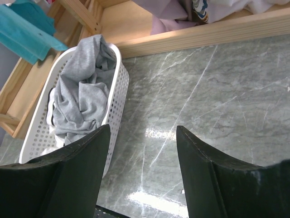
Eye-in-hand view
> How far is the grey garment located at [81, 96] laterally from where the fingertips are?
The left/right displacement of the grey garment located at [81, 96] relative to the tool tip is 13.3 centimeters to the left.
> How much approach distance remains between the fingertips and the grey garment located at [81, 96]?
The grey garment located at [81, 96] lies ahead of the gripper tips, along the gripper axis, by 16.8 centimeters.
